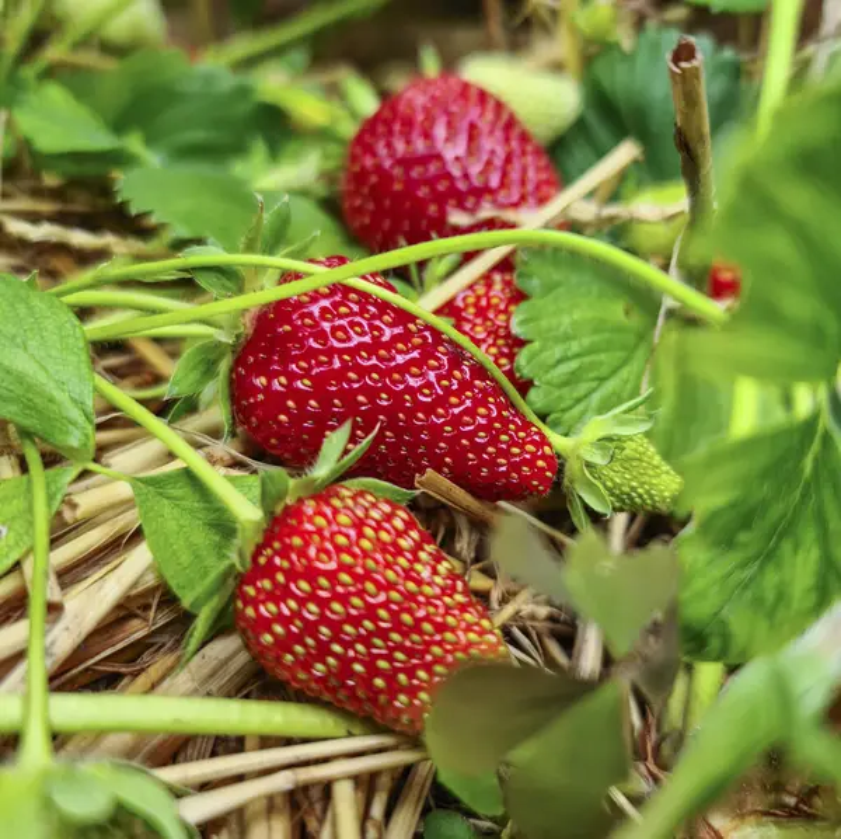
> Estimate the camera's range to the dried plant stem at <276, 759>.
0.185 m
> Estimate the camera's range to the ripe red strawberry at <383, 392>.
0.199 m
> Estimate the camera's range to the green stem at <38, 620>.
0.172 m
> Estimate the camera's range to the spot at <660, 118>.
0.275 m
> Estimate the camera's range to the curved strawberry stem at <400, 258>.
0.186 m
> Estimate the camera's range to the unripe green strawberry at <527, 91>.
0.280 m
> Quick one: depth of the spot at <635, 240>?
0.248 m
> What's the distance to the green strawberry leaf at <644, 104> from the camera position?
0.276 m
